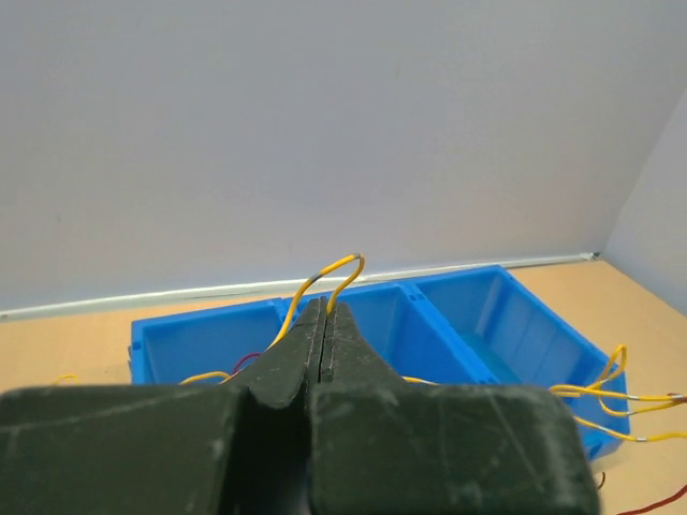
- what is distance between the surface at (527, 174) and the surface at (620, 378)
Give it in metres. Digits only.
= 0.393
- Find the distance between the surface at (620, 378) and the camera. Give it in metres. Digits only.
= 0.428
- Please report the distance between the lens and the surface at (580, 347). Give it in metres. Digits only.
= 0.452
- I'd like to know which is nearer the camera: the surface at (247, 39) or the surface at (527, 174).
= surface at (247, 39)
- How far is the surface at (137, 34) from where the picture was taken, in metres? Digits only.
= 0.445
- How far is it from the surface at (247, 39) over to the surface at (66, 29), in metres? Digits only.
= 0.182
